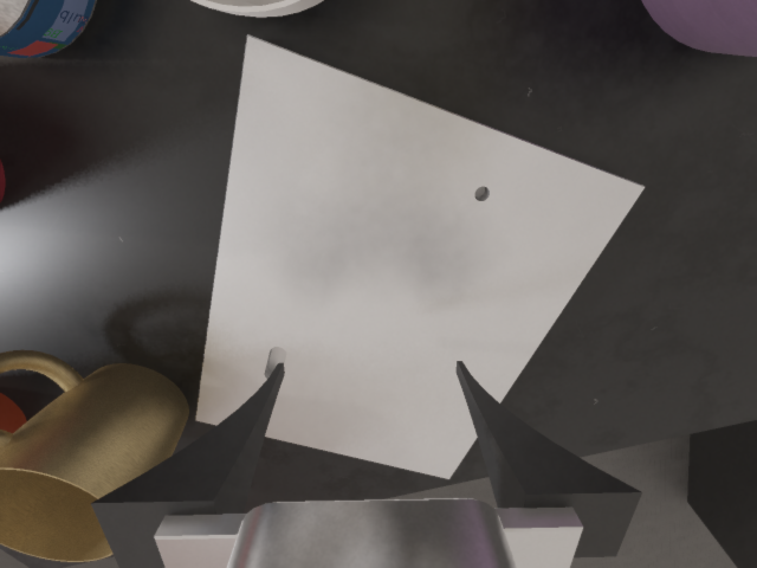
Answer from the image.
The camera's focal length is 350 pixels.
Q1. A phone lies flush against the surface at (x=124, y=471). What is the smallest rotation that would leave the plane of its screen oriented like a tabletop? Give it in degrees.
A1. 89

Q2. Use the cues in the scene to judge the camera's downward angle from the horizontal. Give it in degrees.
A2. 63

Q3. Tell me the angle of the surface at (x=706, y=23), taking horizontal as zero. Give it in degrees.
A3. 82

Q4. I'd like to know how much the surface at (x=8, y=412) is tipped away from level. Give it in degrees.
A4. 90

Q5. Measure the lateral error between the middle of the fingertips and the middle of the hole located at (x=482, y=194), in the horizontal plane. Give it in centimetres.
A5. 8.7

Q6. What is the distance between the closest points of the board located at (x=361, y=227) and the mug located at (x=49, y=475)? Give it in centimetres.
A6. 0.9

